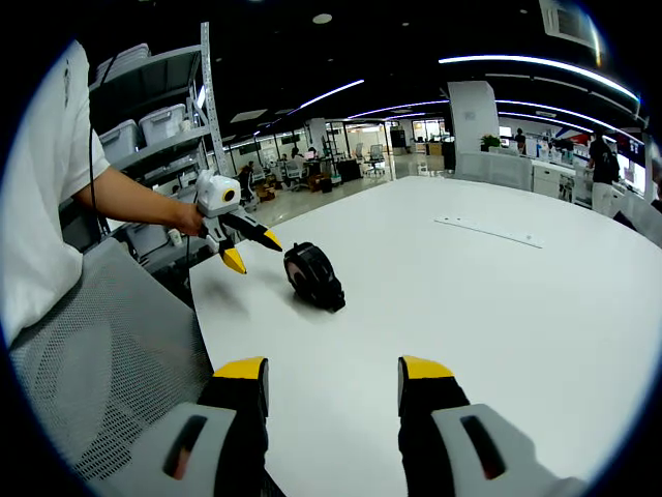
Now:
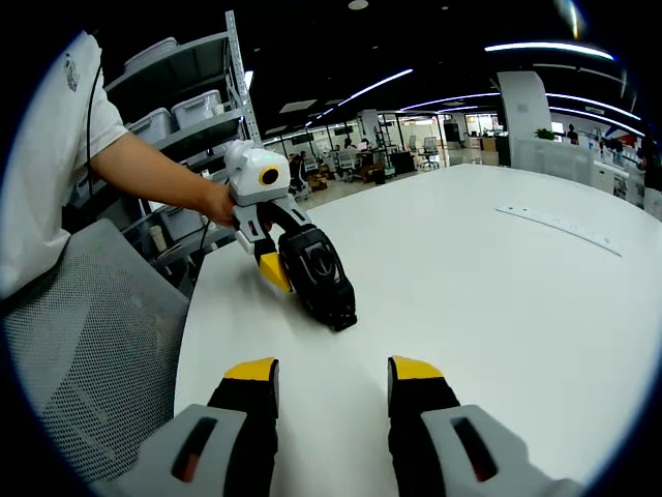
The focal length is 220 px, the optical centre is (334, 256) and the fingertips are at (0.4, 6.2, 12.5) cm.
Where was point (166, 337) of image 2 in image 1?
[181, 340]
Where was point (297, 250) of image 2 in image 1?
[306, 260]
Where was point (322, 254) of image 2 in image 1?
[322, 265]
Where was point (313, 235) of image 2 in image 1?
[314, 250]
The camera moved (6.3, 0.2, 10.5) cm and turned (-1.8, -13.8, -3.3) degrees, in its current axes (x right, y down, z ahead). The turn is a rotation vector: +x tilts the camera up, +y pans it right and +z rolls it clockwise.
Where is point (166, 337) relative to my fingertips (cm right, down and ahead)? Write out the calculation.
Same point in image 1: (181, 340)
Lens distortion: too large to triangulate
Estimated depth: about 22.7 cm
Right of the camera: about -23.9 cm
Down from the camera: about 11.4 cm
From the fingertips = (right, down, depth) - fingertips = (-23.9, 11.4, 22.7) - (0.4, 6.2, 12.5) = (-24.3, 5.2, 10.2) cm
Between the fingers? no
